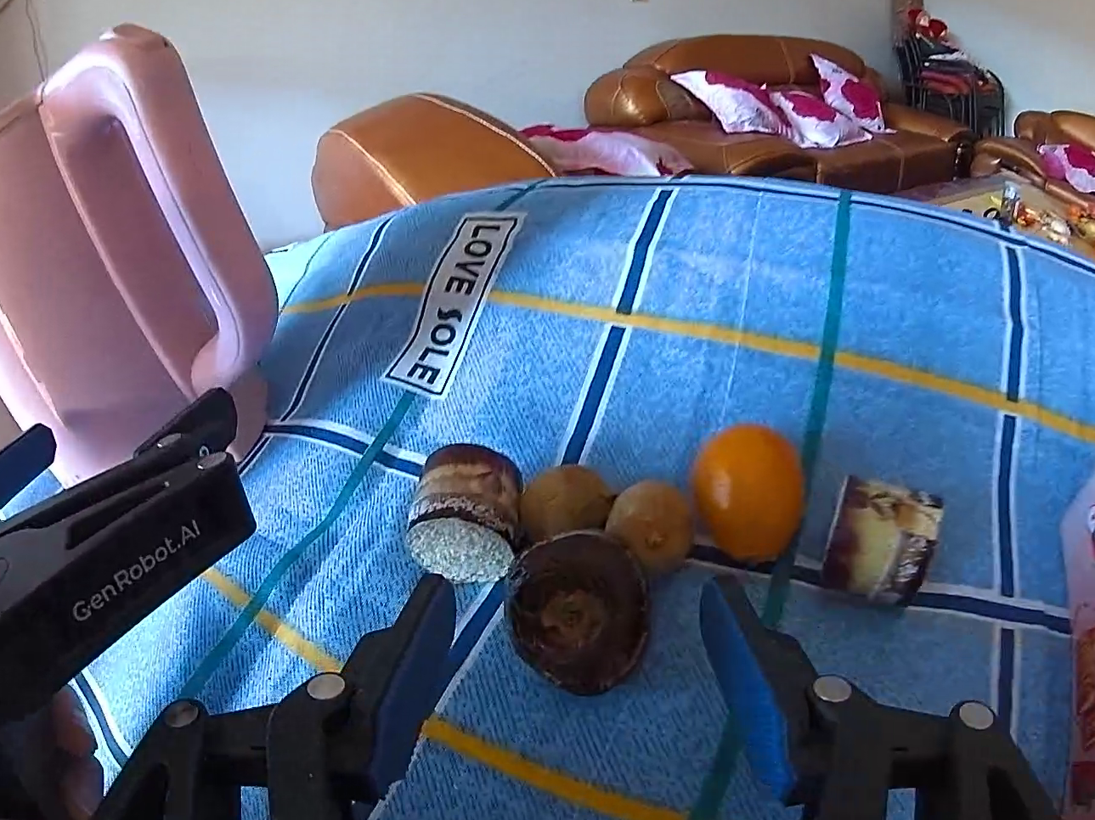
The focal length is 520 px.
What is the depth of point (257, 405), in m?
0.237
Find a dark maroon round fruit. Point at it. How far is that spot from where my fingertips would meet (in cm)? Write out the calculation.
Where the fingertips would meet: at (578, 592), depth ~ 12.9 cm
Dark maroon round fruit: at (575, 605), depth ~ 12.2 cm
Forward = object depth - fingertip depth = 12.2 - 12.9 = -0.7 cm
Right of the fingertips ~ -0.1 cm
Down from the fingertips ~ 0.1 cm
Total distance = sqrt(forward**2 + right**2 + down**2) = sqrt((-0.7)**2 + (-0.1)**2 + 0.1**2) = 0.7 cm
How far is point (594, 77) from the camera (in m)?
1.931
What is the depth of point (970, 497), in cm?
14.1
